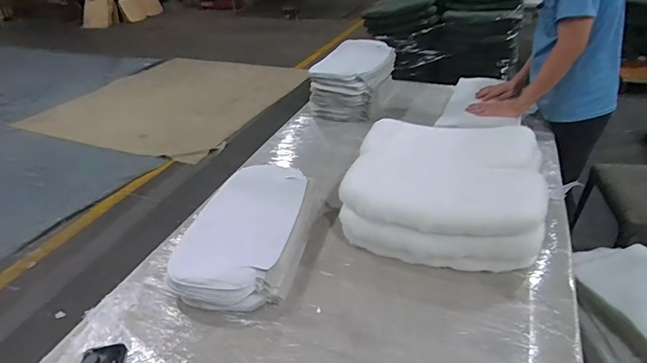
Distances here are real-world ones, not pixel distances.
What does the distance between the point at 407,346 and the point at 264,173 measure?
66.4 centimetres

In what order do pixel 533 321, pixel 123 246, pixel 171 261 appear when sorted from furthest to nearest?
pixel 123 246 → pixel 171 261 → pixel 533 321

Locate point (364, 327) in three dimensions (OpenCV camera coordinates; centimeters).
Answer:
(8.3, 29.6, 84.1)

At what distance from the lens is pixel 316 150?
5.007 ft

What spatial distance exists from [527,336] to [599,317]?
607 mm

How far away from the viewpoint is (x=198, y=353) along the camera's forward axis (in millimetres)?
835

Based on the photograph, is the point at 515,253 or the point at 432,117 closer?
the point at 515,253

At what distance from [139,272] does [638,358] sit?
130.7 centimetres

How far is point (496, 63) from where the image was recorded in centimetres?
247.6

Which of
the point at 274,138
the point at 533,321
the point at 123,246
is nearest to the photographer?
the point at 533,321

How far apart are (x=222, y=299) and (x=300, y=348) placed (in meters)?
0.192

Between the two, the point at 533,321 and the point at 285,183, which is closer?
the point at 533,321

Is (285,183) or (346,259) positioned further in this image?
(285,183)

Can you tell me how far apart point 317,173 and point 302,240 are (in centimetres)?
42.3

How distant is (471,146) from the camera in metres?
1.079

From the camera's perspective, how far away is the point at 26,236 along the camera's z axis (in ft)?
7.795

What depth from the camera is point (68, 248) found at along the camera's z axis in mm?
2207

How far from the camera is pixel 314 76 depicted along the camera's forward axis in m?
1.647

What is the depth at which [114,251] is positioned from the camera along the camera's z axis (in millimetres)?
2274

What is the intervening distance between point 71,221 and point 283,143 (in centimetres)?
160.4

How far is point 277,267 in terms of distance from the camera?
0.940m

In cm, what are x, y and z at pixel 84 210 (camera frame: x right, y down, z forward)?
(-144.9, 17.9, 252.2)

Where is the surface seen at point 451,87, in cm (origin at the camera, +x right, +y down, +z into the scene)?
(59.3, -43.5, 192.8)
